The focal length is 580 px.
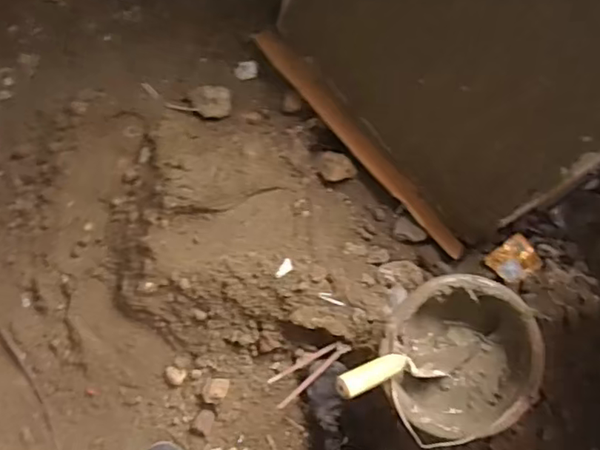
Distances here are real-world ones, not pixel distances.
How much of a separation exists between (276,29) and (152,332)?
0.645 metres

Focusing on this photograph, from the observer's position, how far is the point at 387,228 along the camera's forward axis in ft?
3.655

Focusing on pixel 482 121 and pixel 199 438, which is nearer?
pixel 482 121

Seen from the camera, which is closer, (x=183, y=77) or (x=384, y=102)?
(x=384, y=102)

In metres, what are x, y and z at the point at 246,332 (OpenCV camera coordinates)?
(-0.102, 0.206, 1.103)

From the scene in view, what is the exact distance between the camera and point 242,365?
3.734 ft

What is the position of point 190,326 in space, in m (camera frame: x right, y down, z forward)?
(-0.205, 0.191, 1.085)

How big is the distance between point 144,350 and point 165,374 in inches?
2.48

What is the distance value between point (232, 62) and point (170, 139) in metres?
0.219

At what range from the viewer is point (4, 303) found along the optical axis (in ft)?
3.841

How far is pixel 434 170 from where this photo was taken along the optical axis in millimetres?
1049

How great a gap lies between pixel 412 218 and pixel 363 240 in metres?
0.103

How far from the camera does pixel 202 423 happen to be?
113.5 centimetres

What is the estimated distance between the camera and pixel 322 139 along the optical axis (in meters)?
1.159

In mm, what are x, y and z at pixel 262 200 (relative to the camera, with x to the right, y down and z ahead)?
(-70, -47, 1084)

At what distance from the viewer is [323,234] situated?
109.8cm

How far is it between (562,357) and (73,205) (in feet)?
3.254

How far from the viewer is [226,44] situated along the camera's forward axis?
1192 mm

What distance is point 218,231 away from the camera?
3.557ft

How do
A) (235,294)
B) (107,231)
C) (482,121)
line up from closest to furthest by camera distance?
(482,121) → (235,294) → (107,231)

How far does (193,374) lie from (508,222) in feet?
2.126

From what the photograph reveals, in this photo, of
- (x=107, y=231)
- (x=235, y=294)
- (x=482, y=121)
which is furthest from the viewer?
(x=107, y=231)
